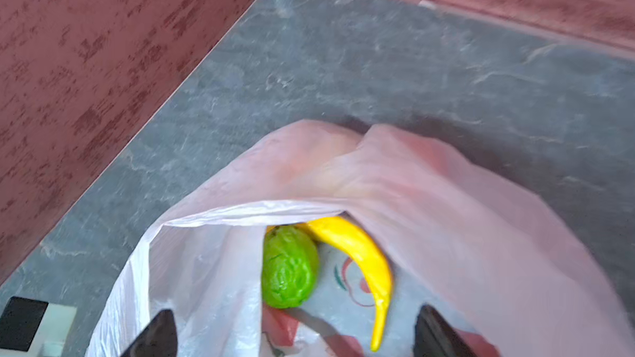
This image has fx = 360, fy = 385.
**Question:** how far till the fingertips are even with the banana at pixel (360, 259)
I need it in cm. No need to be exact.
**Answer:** 19 cm forward.

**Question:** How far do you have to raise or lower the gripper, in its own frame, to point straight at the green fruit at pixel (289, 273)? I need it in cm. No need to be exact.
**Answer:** Move the gripper 16 cm down.

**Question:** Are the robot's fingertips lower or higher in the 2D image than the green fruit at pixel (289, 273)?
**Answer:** In the 2D image, the robot's fingertips appear lower than the green fruit at pixel (289, 273).

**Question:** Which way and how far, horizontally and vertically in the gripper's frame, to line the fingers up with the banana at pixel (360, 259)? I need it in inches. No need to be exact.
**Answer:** Move 3 in right and 7 in down.

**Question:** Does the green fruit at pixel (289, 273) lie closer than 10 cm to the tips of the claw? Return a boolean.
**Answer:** false

